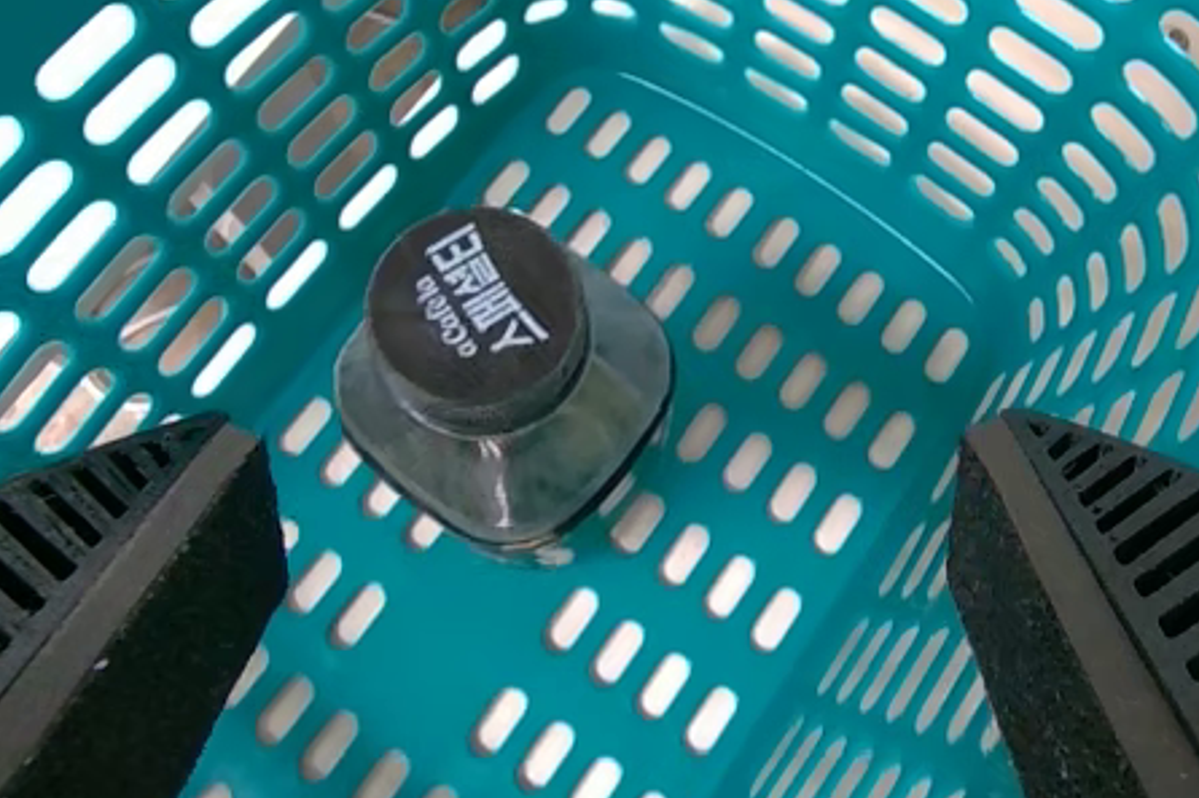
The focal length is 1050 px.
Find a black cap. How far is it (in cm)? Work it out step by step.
Position in the image: (479, 326)
Opposite edges: (456, 210), (500, 432)
Size in the image = √((500 - 456)² + (432 - 210)²) = 226 px
Actual size ≈ 4.1 cm
Distance = focal length · actual size / size in the image = 1050 · 4.1 / 226 = 19.0 cm
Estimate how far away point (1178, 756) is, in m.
0.073
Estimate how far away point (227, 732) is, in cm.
31.9
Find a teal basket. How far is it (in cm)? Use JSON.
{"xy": [950, 68], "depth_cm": 30.6}
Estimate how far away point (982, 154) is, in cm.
32.3
